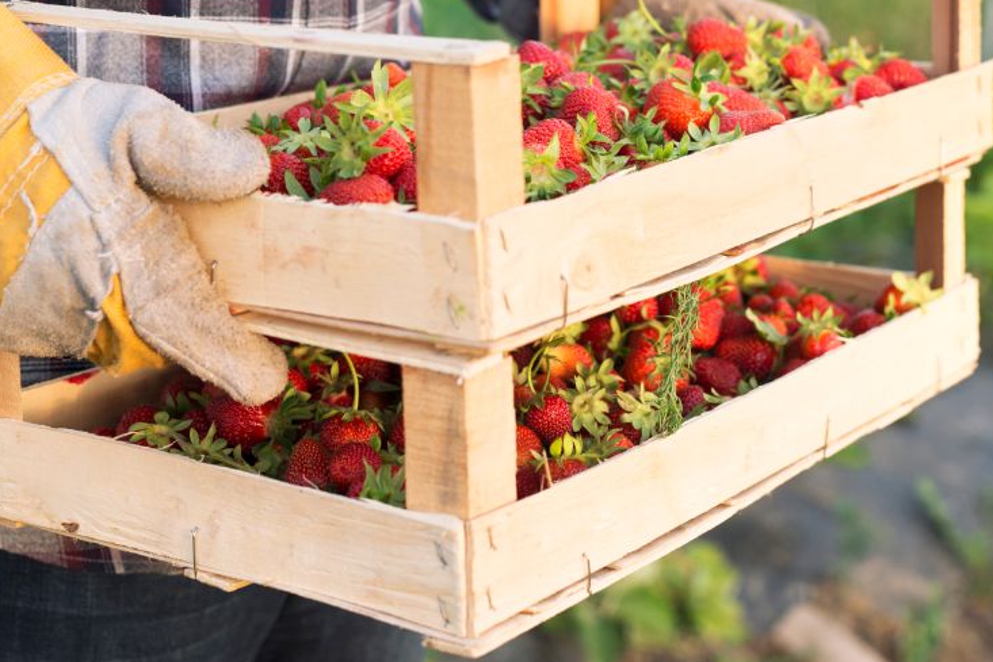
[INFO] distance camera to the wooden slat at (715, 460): 1263 millimeters
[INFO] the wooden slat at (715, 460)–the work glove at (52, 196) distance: 379 millimeters
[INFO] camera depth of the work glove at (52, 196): 1098 millimeters
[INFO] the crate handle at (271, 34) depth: 1103 millimeters
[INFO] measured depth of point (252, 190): 1129 millimeters
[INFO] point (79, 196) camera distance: 1095 millimeters
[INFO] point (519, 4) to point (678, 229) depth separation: 458 millimeters
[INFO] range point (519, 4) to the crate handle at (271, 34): 560 millimeters
